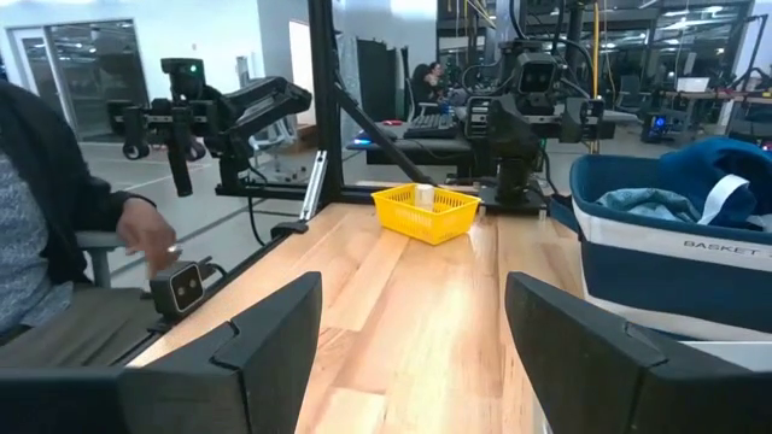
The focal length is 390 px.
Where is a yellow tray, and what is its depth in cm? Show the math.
Position in the image: (432, 227)
Edges: (374, 200), (471, 225)
Apparent size = sqrt((471 - 374)**2 + (225 - 200)**2) = 100 px
Actual size ~ 16.5 cm
Depth = focal length * actual size / apparent size = 390 * 16.5 / 100 = 64.3 cm
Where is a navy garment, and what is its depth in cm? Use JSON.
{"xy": [719, 157], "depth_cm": 33.1}
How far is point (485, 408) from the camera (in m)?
0.31
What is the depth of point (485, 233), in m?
0.64
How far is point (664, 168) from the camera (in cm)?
40.1
